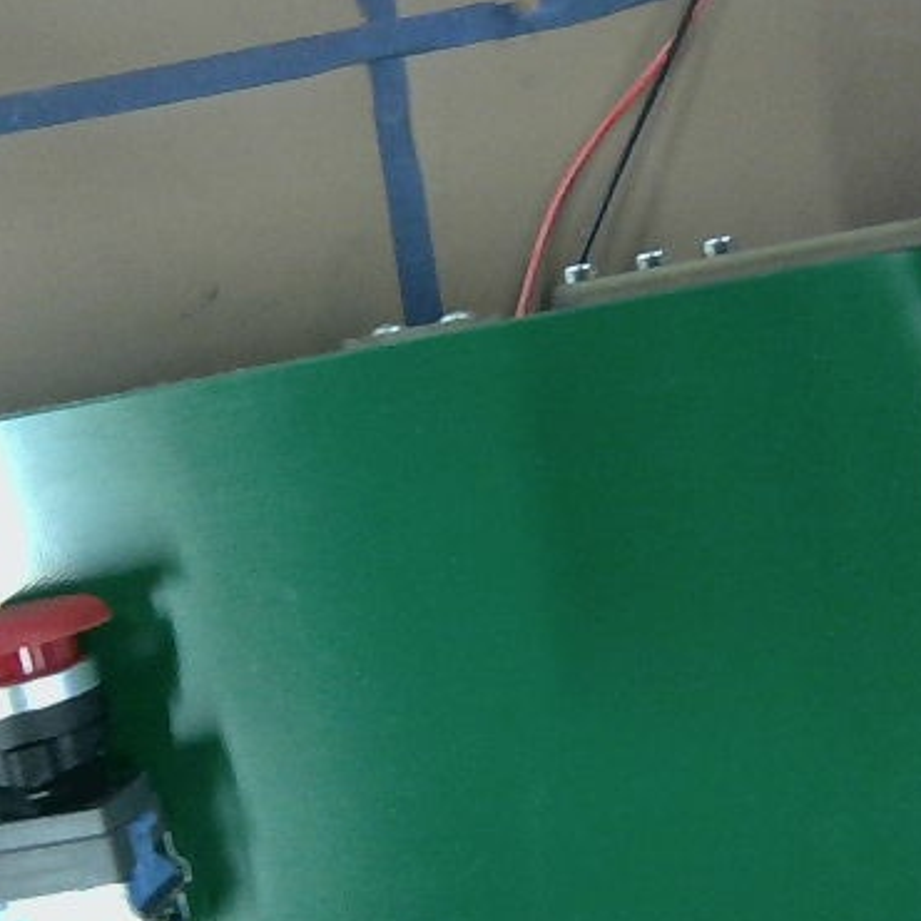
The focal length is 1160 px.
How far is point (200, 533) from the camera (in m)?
0.242
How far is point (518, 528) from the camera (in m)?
0.237
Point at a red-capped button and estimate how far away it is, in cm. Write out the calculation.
Pixel: (23, 640)
Endpoints: (0, 610), (19, 679)
Apparent size = sqrt((19 - 0)**2 + (679 - 610)**2) = 72 px
Actual size ~ 1.4 cm
Distance from the camera = focal length * actual size / apparent size = 1160 * 1.4 / 72 = 22.6 cm
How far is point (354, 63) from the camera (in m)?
0.303
